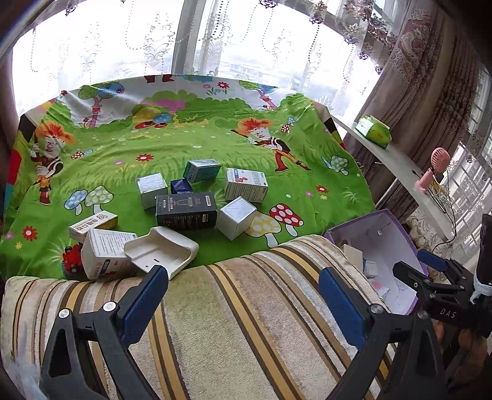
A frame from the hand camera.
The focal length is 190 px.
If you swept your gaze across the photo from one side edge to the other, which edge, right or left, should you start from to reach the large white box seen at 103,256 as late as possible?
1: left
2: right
2
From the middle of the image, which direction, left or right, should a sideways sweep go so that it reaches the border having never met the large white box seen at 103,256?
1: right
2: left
1
